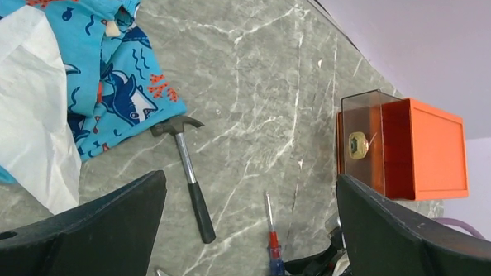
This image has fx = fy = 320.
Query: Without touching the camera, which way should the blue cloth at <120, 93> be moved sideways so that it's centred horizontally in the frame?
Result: Right
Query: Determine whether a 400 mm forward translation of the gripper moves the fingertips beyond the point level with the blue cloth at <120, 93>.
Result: Yes
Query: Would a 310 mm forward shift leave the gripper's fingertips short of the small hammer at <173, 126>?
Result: No
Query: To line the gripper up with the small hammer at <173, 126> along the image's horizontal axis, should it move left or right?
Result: Left
